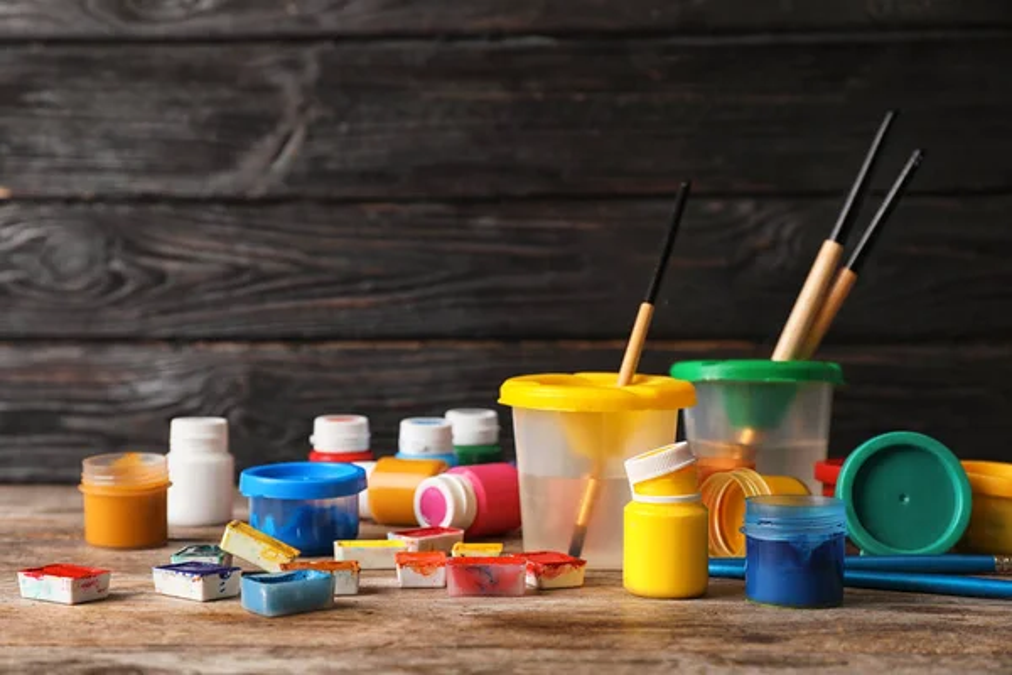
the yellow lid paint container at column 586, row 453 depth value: 89.9 centimetres
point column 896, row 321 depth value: 112.9 centimetres
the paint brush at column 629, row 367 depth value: 92.0 centimetres
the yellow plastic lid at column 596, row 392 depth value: 88.8 centimetres
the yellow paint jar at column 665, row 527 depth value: 84.6 centimetres
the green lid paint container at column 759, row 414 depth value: 95.9 centimetres
